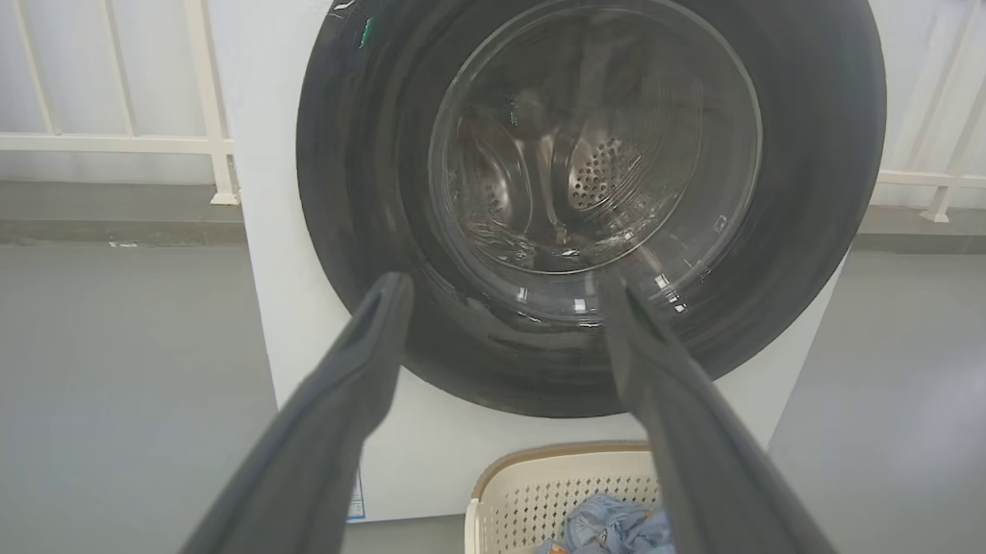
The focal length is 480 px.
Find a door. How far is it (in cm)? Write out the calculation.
Position in the image: (827, 101)
Edge pixels: (296, 139), (882, 139)
Size in pixels = 882 - 296 = 586 px
Actual size ≈ 46.7 cm
Distance = focal length · actual size / size in pixels = 480 · 46.7 / 586 = 38.3 cm
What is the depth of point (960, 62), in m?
1.40
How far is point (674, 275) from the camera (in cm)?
48.4
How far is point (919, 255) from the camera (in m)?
1.49
